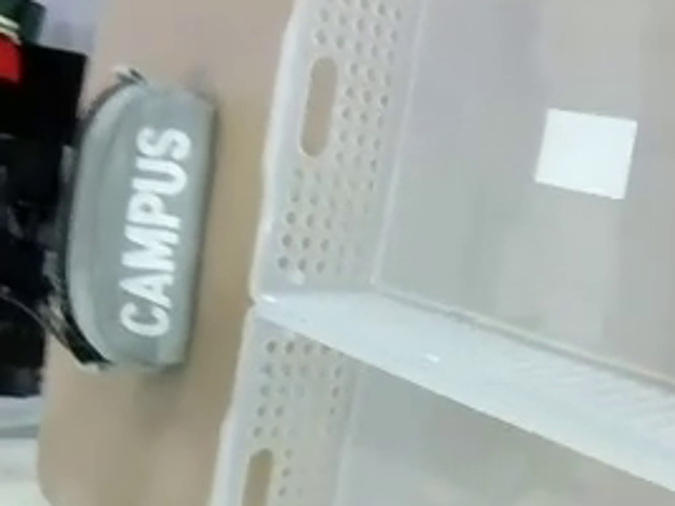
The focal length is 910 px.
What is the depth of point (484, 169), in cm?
44.4
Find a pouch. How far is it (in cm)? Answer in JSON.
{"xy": [137, 227], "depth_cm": 65.0}
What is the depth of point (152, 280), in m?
0.655
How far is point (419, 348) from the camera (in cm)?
39.3
